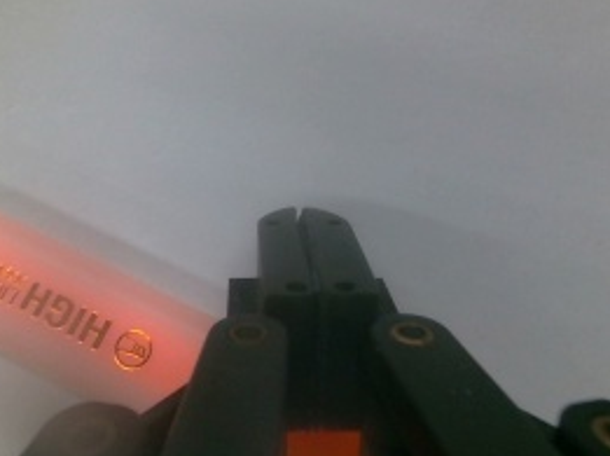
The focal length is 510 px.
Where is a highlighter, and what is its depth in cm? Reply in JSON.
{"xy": [29, 295], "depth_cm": 11.6}
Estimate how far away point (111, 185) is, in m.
0.124
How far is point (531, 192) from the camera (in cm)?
11.7
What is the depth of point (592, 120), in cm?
12.2
